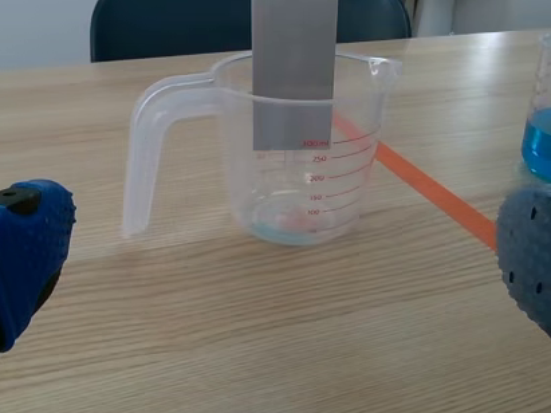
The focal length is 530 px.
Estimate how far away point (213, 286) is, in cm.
25.0
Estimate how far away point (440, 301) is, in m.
0.241
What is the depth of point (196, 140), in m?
0.407
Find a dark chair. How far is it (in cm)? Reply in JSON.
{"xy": [228, 10], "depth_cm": 71.8}
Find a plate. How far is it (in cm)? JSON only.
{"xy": [296, 10], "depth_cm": 25.6}
